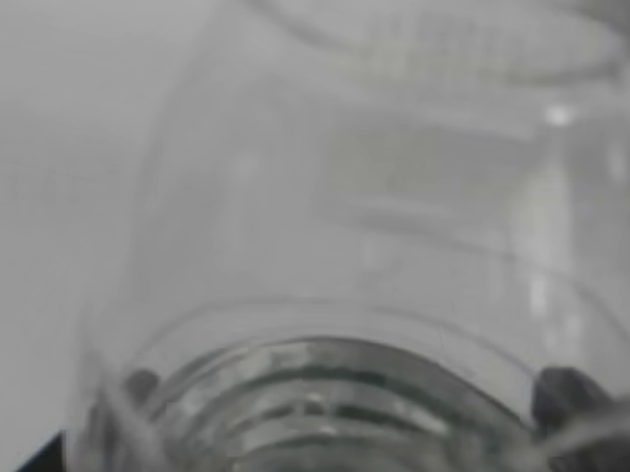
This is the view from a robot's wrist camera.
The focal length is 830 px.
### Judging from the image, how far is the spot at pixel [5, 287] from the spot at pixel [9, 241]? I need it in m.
I get 0.019 metres.

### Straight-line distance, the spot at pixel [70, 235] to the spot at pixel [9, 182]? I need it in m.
roughly 0.032 metres

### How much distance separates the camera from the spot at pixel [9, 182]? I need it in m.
0.266 metres or so.

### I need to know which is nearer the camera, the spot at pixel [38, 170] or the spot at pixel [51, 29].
That's the spot at pixel [38, 170].

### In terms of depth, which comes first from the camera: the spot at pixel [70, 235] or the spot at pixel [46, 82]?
The spot at pixel [70, 235] is nearer.

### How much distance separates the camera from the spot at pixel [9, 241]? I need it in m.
Somewhere near 0.245 metres.

